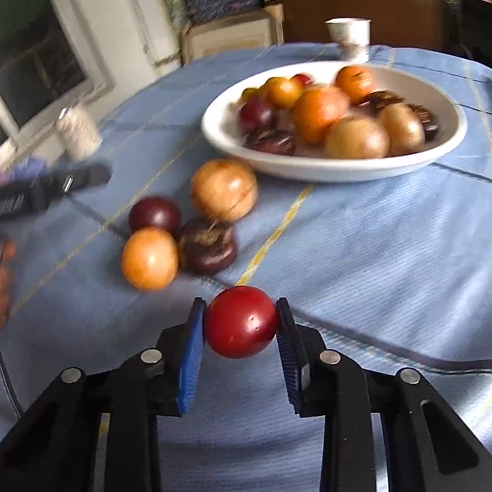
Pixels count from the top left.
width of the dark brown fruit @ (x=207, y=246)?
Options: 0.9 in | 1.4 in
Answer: 1.4 in
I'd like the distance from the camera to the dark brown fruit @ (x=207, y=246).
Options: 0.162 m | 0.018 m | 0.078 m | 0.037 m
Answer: 0.162 m
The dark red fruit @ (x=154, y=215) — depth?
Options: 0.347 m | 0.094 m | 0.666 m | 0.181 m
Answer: 0.181 m
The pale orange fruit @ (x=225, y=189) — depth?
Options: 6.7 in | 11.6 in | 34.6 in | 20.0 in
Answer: 6.7 in
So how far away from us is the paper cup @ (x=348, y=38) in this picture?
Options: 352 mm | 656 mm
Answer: 352 mm
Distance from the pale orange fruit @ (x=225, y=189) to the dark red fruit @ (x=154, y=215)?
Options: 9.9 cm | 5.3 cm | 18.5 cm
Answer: 5.3 cm
